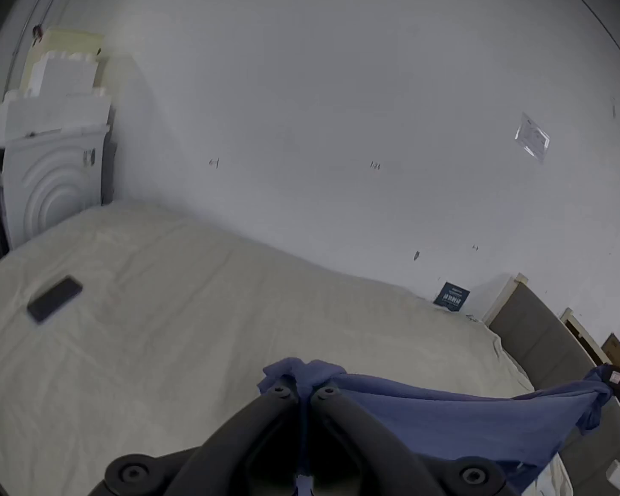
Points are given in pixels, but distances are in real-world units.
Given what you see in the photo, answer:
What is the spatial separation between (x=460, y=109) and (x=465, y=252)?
25.83 inches

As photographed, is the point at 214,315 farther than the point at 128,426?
Yes

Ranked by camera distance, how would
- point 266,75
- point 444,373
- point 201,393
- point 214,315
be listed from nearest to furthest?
point 201,393 → point 214,315 → point 444,373 → point 266,75

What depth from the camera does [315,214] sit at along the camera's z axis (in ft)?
3.354

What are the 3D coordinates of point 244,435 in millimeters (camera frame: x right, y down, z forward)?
(-20, 57, 58)

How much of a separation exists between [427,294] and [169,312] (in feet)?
3.663

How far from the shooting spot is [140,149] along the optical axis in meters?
0.960

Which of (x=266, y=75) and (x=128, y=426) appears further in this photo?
(x=266, y=75)

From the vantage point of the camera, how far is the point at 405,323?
82.0 centimetres

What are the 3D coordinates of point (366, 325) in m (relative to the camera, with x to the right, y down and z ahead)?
(0.182, 0.248, 0.740)

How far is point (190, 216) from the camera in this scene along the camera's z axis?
1065 millimetres

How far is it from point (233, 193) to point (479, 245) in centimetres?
117.7

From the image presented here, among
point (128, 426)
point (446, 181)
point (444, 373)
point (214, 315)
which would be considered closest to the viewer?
point (128, 426)

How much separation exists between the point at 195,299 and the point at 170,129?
841mm

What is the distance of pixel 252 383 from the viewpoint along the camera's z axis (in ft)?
1.410

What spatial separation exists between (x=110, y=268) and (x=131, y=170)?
2.419 ft

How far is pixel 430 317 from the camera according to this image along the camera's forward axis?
92.0 centimetres

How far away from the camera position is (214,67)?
804 mm

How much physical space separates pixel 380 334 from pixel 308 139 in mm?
768

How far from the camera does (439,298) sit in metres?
1.119

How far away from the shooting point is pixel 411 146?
2.880 ft

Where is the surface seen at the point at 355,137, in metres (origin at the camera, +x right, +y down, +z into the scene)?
(0.179, -0.441, 0.890)

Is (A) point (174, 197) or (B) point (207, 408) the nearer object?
(B) point (207, 408)
